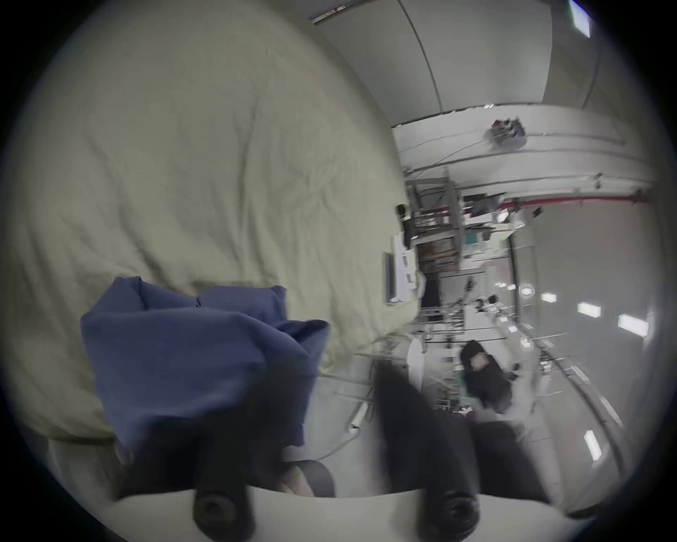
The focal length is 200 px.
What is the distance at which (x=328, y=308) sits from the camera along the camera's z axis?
32.3 cm

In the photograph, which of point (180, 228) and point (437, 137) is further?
point (437, 137)

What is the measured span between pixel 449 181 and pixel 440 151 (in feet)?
2.284

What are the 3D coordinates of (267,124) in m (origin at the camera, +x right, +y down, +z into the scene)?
(-0.106, -0.217, 0.232)

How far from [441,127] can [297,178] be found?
2466 millimetres

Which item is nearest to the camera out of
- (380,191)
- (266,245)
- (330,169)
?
(266,245)

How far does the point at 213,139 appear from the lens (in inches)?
6.53

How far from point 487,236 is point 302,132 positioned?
302.3 cm

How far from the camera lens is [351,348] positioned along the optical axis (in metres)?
0.369

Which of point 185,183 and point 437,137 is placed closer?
point 185,183

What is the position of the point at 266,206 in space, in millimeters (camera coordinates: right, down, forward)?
(-92, -82, 234)

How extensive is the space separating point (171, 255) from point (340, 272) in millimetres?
271

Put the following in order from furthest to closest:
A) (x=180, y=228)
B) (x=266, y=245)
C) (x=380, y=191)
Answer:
(x=380, y=191) → (x=266, y=245) → (x=180, y=228)

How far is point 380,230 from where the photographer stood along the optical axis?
22.04 inches

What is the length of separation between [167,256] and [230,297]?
7.0 cm

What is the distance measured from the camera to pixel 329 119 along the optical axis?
1.263 ft

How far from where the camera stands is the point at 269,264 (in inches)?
9.25

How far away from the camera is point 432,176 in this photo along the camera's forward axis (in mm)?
2032

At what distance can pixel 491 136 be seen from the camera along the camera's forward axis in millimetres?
1486

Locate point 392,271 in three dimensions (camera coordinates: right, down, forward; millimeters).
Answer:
(161, -1, 591)

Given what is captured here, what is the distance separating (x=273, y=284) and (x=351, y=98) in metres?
0.702

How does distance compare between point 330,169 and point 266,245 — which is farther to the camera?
point 330,169

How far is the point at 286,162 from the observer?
26.7cm
